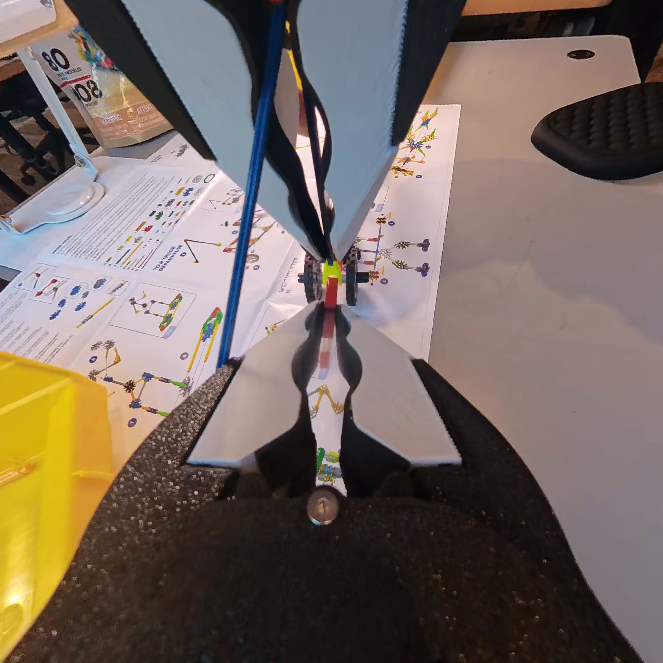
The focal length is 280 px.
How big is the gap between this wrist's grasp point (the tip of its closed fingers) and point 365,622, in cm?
12.6

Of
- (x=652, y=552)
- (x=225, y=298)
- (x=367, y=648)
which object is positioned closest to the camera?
(x=367, y=648)

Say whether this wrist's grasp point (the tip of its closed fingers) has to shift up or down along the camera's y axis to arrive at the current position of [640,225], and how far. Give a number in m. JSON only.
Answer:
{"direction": "up", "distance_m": 0.078}

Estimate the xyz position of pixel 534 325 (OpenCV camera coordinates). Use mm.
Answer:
(151, -4, 207)

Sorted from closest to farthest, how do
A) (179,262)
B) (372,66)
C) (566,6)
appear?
(372,66), (179,262), (566,6)

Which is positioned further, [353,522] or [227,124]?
[227,124]

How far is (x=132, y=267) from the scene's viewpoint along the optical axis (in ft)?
0.981

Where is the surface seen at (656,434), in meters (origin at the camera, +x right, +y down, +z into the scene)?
(0.189, 0.060, 0.162)

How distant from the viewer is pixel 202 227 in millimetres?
318

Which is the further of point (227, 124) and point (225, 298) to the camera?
point (225, 298)

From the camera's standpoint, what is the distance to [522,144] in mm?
324

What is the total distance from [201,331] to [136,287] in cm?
9.7

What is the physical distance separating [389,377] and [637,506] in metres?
0.173

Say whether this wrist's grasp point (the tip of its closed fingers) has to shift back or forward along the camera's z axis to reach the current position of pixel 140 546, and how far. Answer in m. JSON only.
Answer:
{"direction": "back", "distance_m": 0.103}

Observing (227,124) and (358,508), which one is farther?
(227,124)

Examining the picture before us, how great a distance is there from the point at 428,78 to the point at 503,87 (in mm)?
492

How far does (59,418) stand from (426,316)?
247mm

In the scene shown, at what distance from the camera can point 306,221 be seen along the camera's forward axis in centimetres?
11.6

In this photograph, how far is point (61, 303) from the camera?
0.909ft

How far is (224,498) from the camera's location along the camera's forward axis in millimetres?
58

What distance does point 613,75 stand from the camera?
14.77 inches

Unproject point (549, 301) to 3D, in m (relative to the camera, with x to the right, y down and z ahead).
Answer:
(0.168, -0.023, 0.215)

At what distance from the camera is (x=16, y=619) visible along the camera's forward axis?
0.493ft

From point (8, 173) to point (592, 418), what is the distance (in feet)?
10.469

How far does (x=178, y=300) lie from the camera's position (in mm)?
263

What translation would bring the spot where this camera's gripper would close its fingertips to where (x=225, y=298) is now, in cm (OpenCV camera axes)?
(-9.9, -1.6, 10.5)

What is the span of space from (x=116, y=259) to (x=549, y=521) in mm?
396
